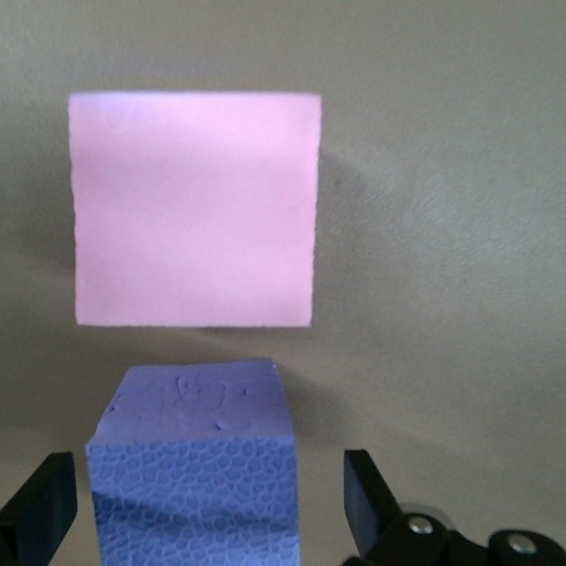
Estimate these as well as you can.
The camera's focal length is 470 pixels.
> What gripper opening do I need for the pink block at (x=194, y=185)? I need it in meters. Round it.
I'd put it at 0.06 meters.
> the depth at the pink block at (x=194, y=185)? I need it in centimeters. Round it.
The pink block at (x=194, y=185) sits about 12 centimeters away.
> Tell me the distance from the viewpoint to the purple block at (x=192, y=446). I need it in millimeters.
Estimated at 124 millimeters.
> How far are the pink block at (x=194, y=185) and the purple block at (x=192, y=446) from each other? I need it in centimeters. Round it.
I'd say 7 centimeters.
